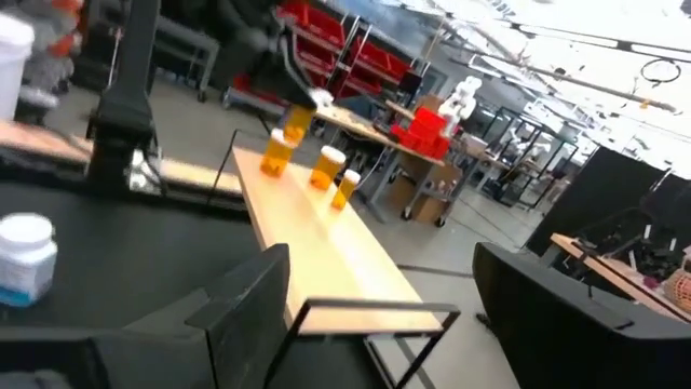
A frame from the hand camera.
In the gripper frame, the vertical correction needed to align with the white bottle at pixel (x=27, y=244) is 4.2 inches down.
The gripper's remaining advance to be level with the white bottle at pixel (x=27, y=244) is 8.0 inches.
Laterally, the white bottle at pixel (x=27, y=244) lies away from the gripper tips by 12.8 inches to the left.
